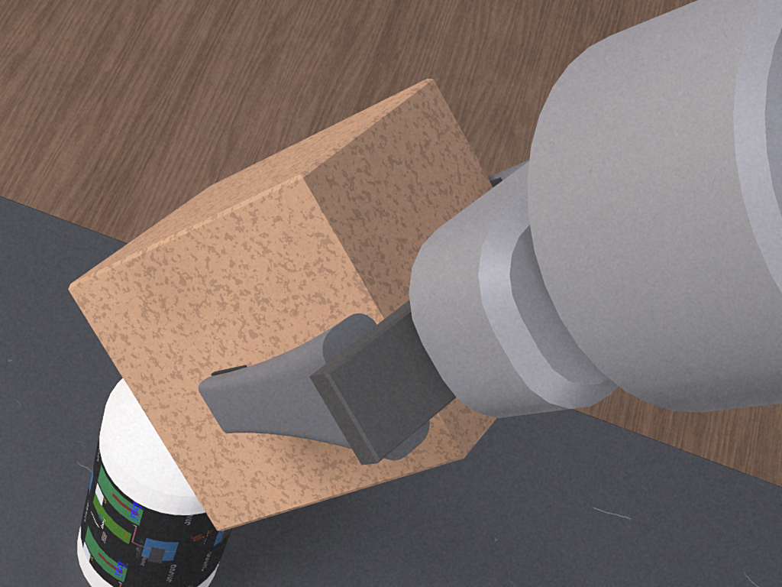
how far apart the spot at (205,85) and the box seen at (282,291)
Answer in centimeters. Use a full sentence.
The actual distance between the spot at (205,85) and the box seen at (282,291) is close to 166.0 cm.
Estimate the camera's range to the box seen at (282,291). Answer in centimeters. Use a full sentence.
Seen from the camera, the box seen at (282,291) lies at a depth of 33.5 cm.
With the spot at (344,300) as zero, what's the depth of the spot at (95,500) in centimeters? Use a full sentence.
In this image, the spot at (95,500) is behind the spot at (344,300) by roughly 30.4 cm.
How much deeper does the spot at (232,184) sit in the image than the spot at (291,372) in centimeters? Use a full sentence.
The distance from the camera to the spot at (232,184) minus the distance to the spot at (291,372) comes out to 9.0 cm.
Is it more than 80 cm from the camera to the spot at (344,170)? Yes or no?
No
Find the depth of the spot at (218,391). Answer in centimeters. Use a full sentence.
The spot at (218,391) lies at roughly 32.4 cm from the camera.
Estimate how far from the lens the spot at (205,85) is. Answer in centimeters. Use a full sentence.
In camera coordinates, the spot at (205,85) has a depth of 196.3 cm.
